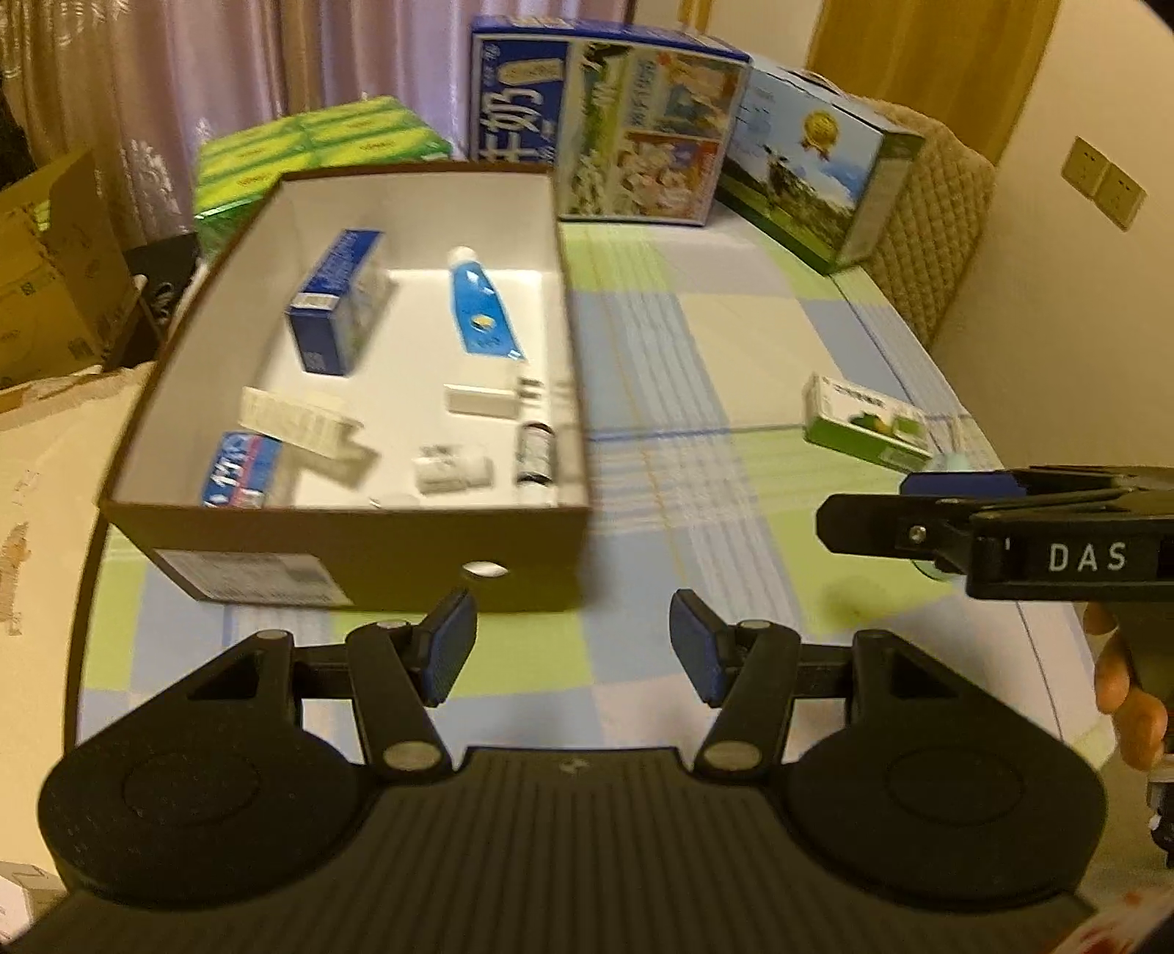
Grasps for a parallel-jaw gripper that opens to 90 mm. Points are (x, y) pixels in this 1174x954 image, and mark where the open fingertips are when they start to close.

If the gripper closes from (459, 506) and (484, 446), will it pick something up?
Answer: Yes

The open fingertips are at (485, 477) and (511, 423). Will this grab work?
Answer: No

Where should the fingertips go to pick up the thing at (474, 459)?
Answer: [[433, 511], [477, 441]]

